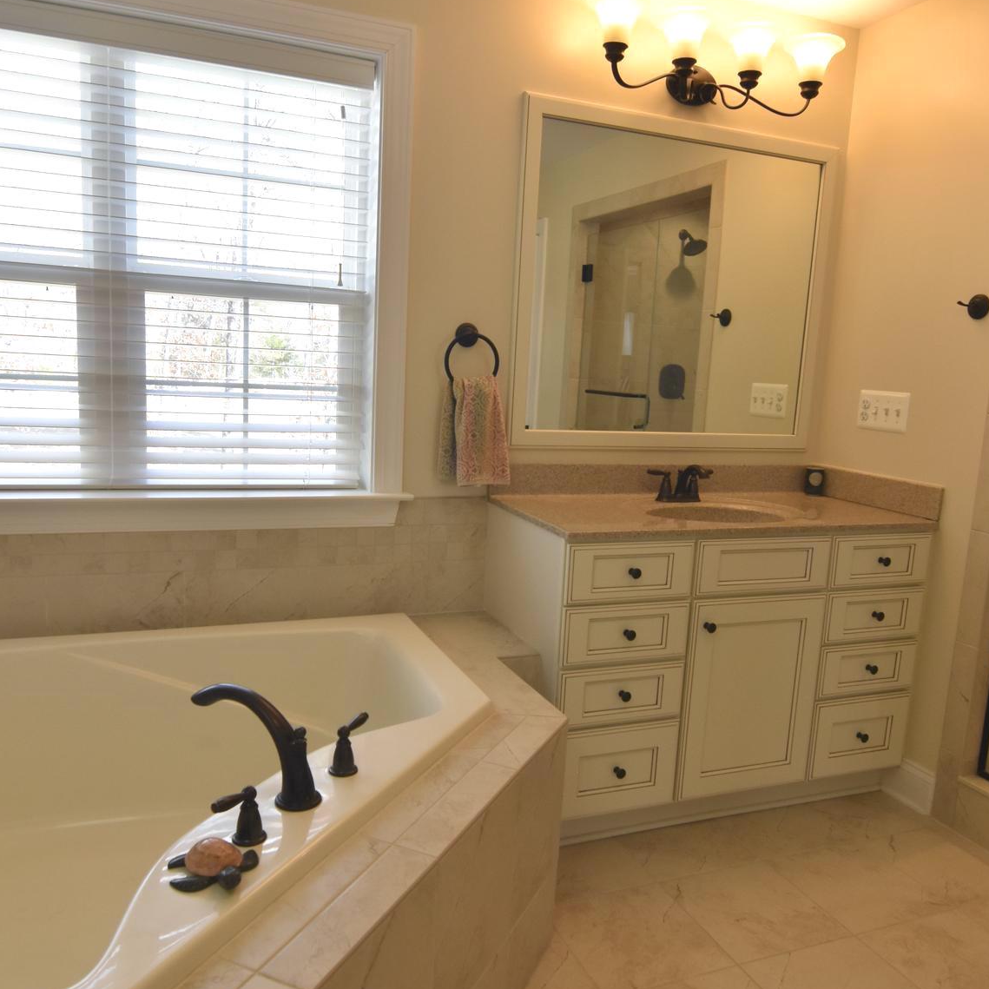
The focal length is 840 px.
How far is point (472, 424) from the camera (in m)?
2.437
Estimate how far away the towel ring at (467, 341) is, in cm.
245.3
